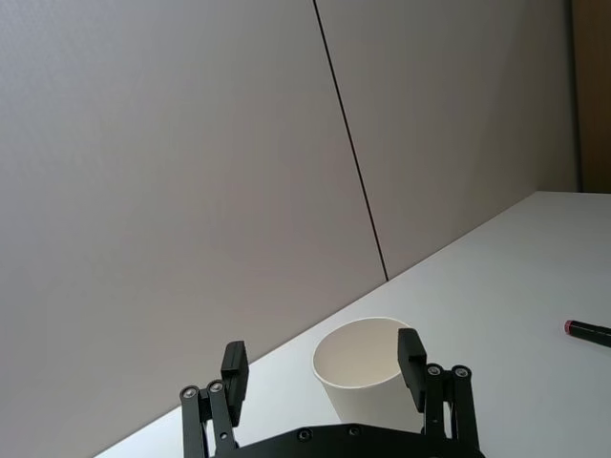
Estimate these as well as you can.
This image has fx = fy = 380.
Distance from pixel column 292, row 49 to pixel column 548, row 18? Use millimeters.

551 mm

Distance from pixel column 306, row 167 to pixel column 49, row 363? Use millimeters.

383 mm

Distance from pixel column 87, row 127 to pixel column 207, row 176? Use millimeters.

137 mm

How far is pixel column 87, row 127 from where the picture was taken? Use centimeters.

39.6 cm

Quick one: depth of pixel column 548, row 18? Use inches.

28.0 in

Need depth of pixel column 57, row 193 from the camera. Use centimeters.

39.1 cm

